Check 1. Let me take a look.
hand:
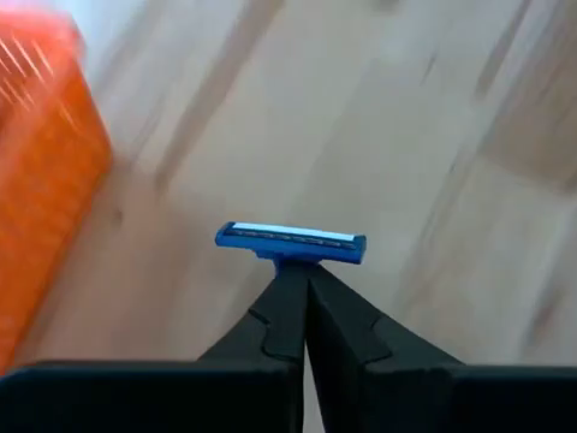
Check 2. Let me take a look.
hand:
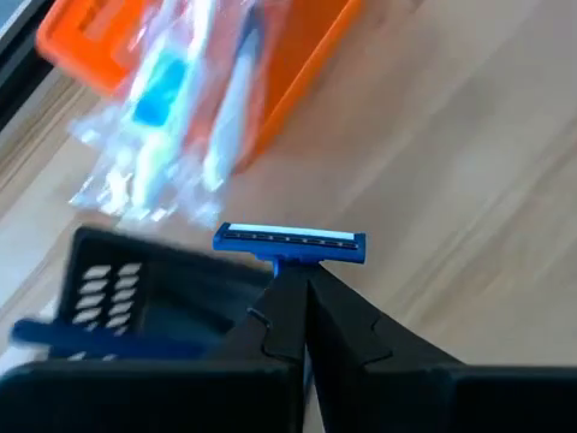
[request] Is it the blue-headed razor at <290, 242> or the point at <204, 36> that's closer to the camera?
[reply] The blue-headed razor at <290, 242>
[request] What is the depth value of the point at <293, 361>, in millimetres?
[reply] 58 mm
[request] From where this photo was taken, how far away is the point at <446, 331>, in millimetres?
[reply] 201 mm
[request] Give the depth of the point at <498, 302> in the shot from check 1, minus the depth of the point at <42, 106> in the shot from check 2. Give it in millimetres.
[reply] -88 mm
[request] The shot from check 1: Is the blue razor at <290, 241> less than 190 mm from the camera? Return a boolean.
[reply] True
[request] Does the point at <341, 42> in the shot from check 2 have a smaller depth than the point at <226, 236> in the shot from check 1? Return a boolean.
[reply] False
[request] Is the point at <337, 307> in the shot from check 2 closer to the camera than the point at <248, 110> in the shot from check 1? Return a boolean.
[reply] True
